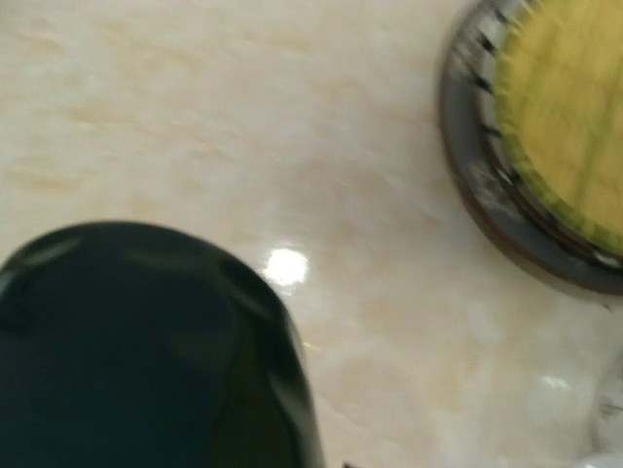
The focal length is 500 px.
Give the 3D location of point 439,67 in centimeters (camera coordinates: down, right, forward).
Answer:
(-10.2, 8.2, 29.1)

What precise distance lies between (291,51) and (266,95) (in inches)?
1.37

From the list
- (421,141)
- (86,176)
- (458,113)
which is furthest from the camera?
(86,176)

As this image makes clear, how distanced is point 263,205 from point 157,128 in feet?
0.300

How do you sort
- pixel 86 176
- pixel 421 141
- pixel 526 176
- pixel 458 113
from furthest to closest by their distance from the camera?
pixel 86 176 > pixel 421 141 > pixel 458 113 > pixel 526 176

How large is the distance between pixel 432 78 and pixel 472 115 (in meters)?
0.048

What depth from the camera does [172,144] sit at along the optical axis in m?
0.306

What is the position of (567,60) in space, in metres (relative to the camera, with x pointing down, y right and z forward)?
(-0.095, 0.143, 0.246)

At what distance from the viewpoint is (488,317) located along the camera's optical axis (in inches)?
10.04

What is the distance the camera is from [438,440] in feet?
0.804

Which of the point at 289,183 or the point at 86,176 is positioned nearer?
the point at 289,183

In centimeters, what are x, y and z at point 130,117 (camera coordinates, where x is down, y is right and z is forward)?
(-7.8, -11.7, 31.6)

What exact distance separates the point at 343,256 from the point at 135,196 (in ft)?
0.444

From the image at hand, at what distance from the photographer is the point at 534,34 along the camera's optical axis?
24.9cm

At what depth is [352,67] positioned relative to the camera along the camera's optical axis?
0.984ft

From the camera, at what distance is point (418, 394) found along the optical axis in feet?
0.826

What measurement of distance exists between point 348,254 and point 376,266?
0.055ft

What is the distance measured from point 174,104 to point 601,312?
28.6 cm

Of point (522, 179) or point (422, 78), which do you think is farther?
point (422, 78)

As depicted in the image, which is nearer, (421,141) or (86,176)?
(421,141)

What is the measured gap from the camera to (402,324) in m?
0.261

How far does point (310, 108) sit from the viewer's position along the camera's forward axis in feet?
0.976

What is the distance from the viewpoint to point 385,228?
27.4 cm
